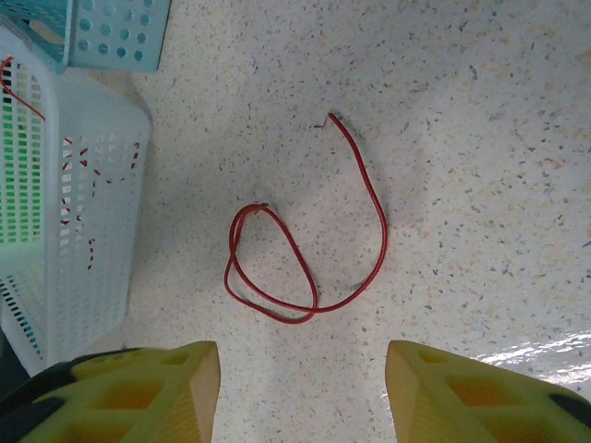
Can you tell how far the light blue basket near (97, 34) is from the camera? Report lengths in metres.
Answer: The estimated depth of the light blue basket near (97, 34) from the camera is 0.278 m.
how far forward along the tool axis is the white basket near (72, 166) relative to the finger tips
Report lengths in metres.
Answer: Ignoring sideways offset, the white basket near (72, 166) is ahead of the fingertips along the approach axis by 0.209 m.
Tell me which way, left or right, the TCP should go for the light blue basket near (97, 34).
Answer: To center on the light blue basket near (97, 34), the arm must translate left.
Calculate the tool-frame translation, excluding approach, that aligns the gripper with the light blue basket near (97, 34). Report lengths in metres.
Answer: The sideways and vertical offset from the gripper's axis to the light blue basket near (97, 34) is 0.158 m left and 0.082 m up.
